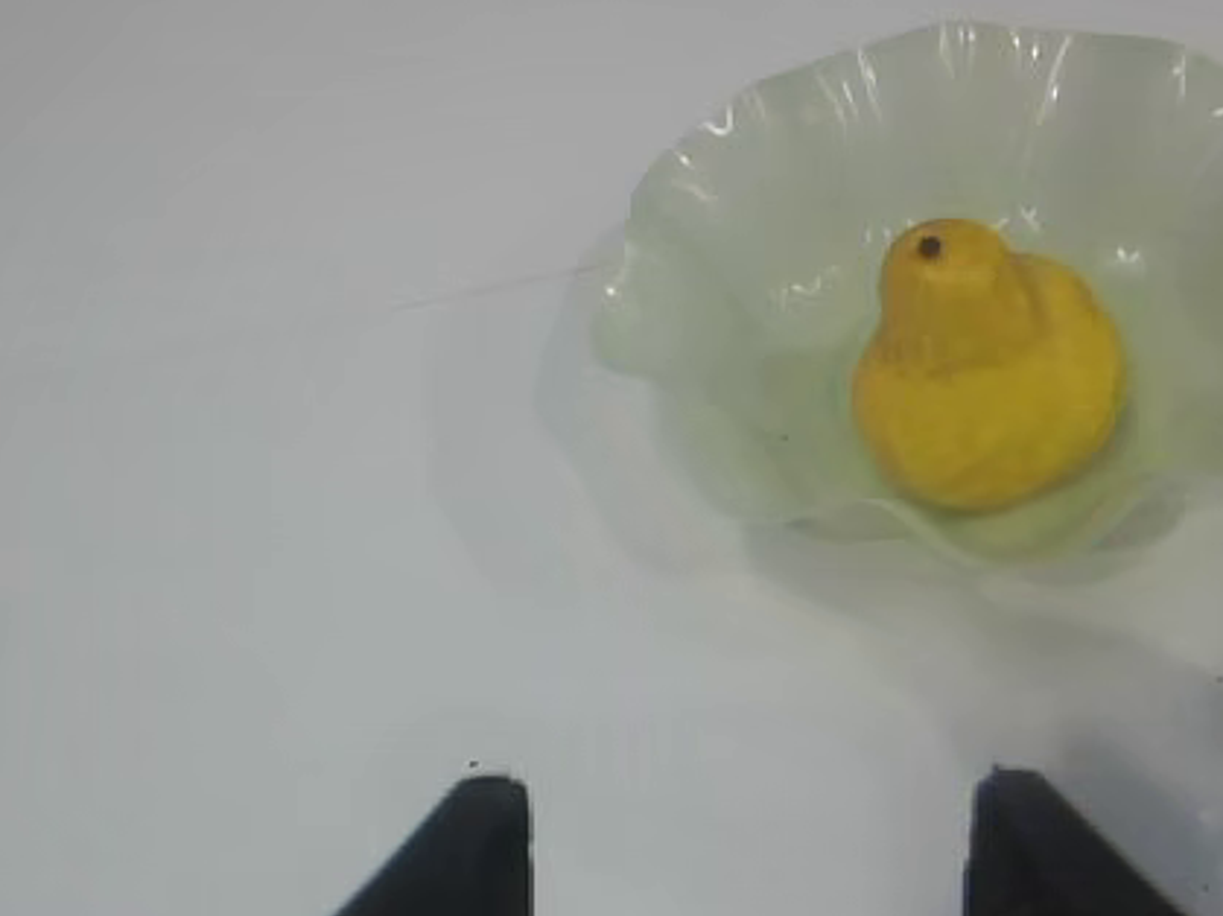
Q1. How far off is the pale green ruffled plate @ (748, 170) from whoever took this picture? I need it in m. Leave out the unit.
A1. 0.458

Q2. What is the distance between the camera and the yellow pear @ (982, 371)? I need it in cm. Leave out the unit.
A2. 37.0

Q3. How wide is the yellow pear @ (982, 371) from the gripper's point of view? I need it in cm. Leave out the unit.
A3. 6.9

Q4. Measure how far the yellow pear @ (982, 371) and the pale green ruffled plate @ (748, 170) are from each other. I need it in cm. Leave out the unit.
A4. 12.8

